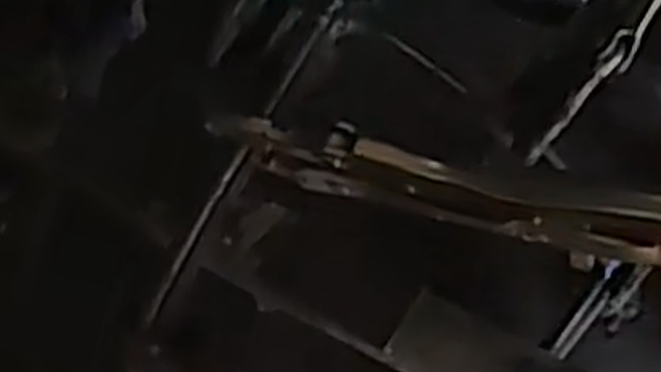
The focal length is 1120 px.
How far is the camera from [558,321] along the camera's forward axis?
458 millimetres

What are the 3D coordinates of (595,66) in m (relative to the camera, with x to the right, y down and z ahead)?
(0.094, -0.042, 0.393)

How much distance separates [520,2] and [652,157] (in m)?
0.10

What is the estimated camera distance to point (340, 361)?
44.5cm

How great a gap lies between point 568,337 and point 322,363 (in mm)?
100

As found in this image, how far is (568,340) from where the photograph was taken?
1.487ft

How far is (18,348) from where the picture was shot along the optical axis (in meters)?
0.47

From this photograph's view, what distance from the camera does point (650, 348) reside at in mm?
463

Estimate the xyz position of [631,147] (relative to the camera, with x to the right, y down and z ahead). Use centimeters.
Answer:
(13.4, -1.7, 49.5)

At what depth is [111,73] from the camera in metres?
0.52

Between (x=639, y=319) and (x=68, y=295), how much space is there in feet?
0.78

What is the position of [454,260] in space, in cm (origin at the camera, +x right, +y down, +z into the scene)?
(5.3, 3.1, 47.5)

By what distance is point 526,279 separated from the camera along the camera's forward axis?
0.47m

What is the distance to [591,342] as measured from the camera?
470 millimetres

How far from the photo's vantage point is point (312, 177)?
0.39 metres
